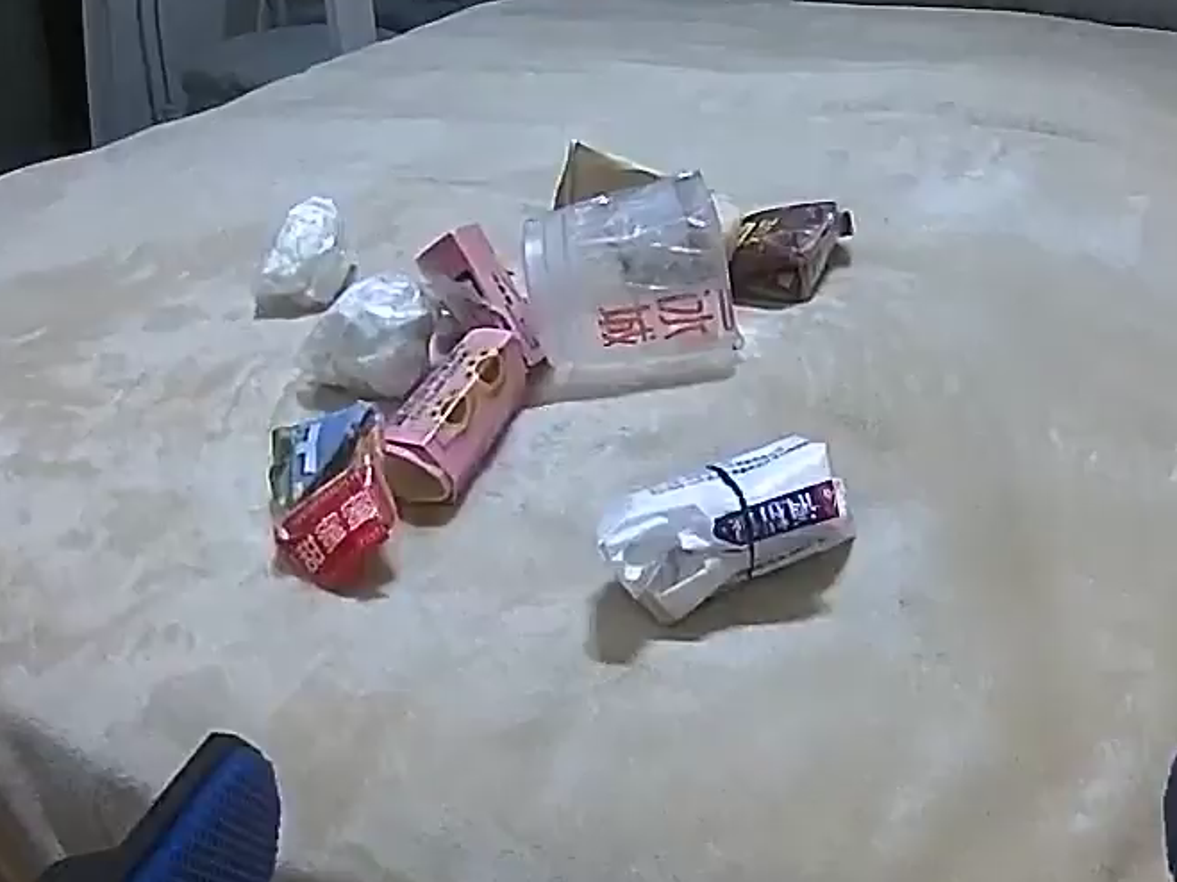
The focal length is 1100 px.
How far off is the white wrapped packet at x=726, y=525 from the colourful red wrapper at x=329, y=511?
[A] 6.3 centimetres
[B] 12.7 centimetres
[B]
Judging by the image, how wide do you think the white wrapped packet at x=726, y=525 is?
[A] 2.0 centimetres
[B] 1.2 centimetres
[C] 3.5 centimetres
[C]
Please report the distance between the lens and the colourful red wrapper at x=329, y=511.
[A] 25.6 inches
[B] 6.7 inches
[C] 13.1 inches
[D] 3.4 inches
[C]
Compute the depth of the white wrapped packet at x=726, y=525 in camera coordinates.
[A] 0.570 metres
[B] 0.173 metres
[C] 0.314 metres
[C]
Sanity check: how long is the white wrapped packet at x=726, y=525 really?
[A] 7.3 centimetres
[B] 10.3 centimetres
[A]
